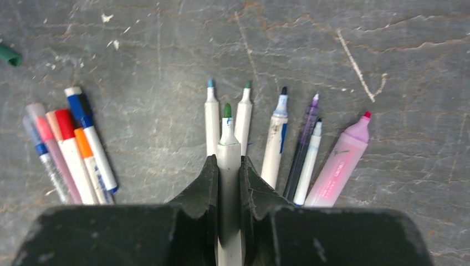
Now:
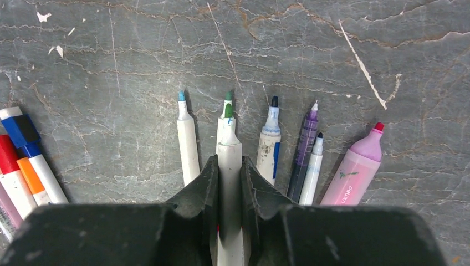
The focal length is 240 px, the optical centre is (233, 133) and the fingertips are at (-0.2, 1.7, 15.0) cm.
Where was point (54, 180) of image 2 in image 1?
[100, 149]
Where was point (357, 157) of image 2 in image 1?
[348, 139]
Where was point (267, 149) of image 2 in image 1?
[277, 128]
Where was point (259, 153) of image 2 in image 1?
[269, 132]
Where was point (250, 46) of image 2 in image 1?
[266, 47]
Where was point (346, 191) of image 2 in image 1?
[339, 166]
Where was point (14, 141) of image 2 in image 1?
[73, 114]
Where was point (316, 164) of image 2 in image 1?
[315, 144]
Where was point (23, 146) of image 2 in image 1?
[80, 118]
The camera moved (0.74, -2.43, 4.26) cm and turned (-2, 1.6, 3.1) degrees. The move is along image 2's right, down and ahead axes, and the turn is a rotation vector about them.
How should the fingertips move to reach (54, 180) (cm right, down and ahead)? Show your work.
Match in image 1: (100, 149)
Lens distortion: small
Without the rotation = (100, 149) rotated by (2, -1.6, -3.1) degrees = (92, 148)
Parallax in x = 92 - 54 = 38 px
Pixels from centre = 92 - 233 = -141 px
Depth = (focal length × move right - pixels from centre × move ahead) / parallax = (240 × 0.74 - (-141) × 4.26) / 38 = (177.6 - (-600.66)) / 38 = 778.26 / 38 = 20.5 cm
Right of the camera ≈ -15.5 cm
Down from the camera ≈ 4.1 cm
From the fingertips = (right, down, depth) - fingertips = (-15.5, 4.1, 20.5) - (-0.2, 1.7, 15.0) = (-15.3, 2.4, 5.5) cm
Between the fingers? no
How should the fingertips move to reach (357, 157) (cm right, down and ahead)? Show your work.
Match in image 1: (348, 139)
Lens distortion: small
Without the rotation = (348, 139) rotated by (2, -1.6, -3.1) degrees = (340, 125)
Parallax in y = 125 - 157 = -32 px
Pixels from centre = 125 - 133 = -8 px
Depth = (focal length × move down - pixels from centre × move ahead) / parallax = (240 × (-2.43) - (-8) × 4.26) / (-32) = (-583.2 - (-34.08)) / (-32) = -549.12 / (-32) = 17.2 cm
Right of the camera = (x - centre x) × depth / focal length = (357 - 233) × 17.2 / 240 = 8.9 cm
Down from the camera = (y - centre y) × depth / focal length = (157 - 133) × 17.2 / 240 = 1.7 cm
From the fingertips = (right, down, depth) - fingertips = (8.9, 1.7, 17.2) - (-0.2, 1.7, 15.0) = (9.1, 0.0, 2.2) cm
Between the fingers? no
